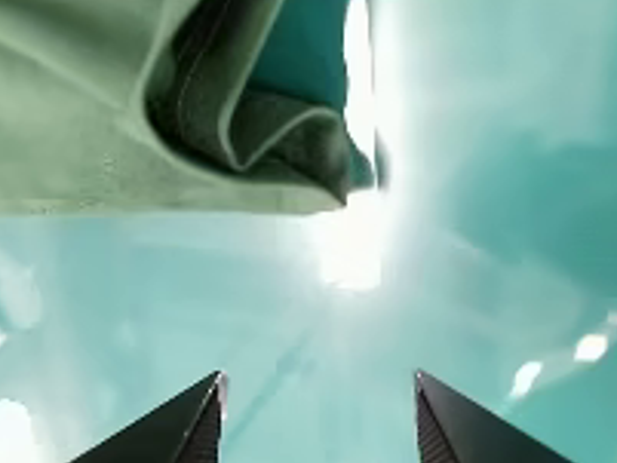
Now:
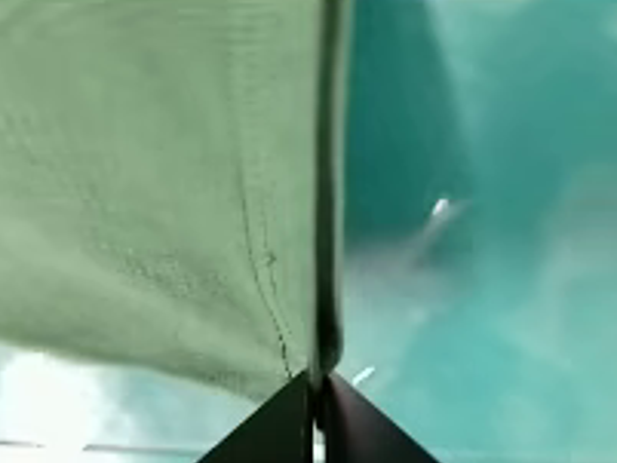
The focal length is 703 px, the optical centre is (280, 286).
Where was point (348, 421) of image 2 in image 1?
on the gripper
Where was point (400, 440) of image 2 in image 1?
on the gripper
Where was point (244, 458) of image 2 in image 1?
on the gripper
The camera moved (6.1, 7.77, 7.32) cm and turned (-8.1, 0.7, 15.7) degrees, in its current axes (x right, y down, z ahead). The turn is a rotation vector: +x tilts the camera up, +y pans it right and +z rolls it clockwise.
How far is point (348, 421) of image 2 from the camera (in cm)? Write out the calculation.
In image 1: it moves with the camera, so can't triangulate
Depth by eye: about 13.4 cm
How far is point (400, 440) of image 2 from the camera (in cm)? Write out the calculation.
In image 1: it moves with the camera, so can't triangulate
Depth by eye: about 12.5 cm
